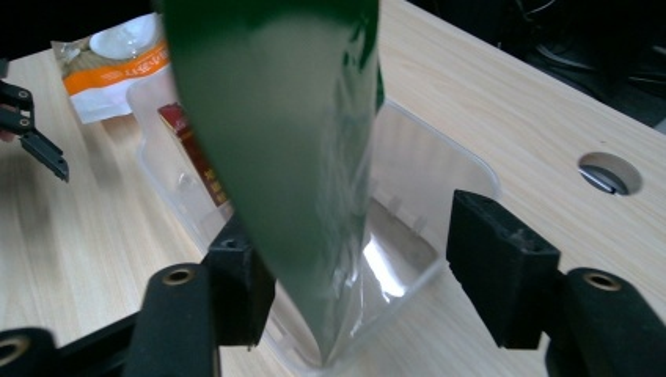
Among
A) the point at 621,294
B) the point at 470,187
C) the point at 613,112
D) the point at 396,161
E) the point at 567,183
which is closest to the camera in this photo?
the point at 621,294

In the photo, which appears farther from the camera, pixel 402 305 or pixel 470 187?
pixel 402 305

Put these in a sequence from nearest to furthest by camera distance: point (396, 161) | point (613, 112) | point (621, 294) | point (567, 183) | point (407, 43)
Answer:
point (621, 294)
point (396, 161)
point (567, 183)
point (613, 112)
point (407, 43)

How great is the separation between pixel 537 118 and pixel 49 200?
46.7cm

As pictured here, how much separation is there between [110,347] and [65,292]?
0.815ft

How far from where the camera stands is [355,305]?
235 mm

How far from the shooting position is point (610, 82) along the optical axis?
1309mm

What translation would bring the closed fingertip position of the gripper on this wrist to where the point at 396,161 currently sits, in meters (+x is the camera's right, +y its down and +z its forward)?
(0.039, -0.027, 0.146)

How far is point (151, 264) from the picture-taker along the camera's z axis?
259 mm

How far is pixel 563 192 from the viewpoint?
0.286 meters

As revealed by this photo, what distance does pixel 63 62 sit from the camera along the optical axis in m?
0.396

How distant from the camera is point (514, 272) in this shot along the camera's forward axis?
7.1cm

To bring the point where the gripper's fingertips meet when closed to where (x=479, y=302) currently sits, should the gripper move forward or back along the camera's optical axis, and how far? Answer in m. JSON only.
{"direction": "back", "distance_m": 0.029}

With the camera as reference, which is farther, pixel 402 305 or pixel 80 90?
pixel 80 90

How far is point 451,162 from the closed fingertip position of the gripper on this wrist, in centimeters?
12.7

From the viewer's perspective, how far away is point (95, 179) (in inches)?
12.40

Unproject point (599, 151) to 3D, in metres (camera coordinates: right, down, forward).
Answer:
(0.245, -0.034, 0.311)

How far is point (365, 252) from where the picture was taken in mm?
259

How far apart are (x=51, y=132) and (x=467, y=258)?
0.434m

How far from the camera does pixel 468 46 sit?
0.424 metres

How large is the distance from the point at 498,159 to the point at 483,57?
16.7 centimetres

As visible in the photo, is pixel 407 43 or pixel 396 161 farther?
pixel 407 43

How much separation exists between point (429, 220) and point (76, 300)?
0.265 m

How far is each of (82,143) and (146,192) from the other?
0.110 m

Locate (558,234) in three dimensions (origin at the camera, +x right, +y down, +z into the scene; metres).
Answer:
(0.174, 0.036, 0.262)

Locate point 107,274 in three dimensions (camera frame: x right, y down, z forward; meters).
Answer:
(-0.170, 0.065, 0.256)

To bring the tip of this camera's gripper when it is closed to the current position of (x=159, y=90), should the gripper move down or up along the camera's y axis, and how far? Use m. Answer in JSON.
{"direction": "up", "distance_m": 0.081}
